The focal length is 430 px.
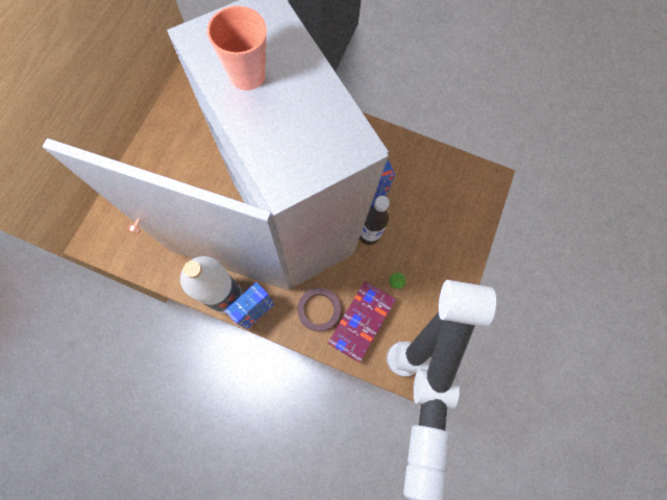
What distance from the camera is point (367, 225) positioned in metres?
1.009

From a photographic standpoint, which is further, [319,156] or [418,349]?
[418,349]

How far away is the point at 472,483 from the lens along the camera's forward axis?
1732 millimetres

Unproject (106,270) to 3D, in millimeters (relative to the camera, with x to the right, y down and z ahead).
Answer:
(-579, 52, 1086)

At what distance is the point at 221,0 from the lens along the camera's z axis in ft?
7.613

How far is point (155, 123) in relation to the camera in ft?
3.950

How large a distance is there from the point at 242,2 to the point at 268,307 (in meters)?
0.659

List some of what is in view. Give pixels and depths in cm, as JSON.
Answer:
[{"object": "box", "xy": [250, 306], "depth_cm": 92.1}, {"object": "cup", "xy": [240, 38], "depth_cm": 59.9}, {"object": "bottle", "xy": [210, 283], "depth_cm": 82.8}]

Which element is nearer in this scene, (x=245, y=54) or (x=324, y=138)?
(x=245, y=54)

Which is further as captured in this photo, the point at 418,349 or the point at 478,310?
the point at 418,349

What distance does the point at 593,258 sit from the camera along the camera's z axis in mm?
2018

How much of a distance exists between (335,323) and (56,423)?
4.614 ft

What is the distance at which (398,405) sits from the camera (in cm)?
180.0

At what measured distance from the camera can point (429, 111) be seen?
2193 mm

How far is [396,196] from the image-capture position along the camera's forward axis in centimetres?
117.8

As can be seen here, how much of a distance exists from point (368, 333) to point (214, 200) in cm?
58.7

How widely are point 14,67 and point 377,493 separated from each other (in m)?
1.777

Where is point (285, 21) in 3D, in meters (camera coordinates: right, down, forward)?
(-0.075, -0.356, 0.661)
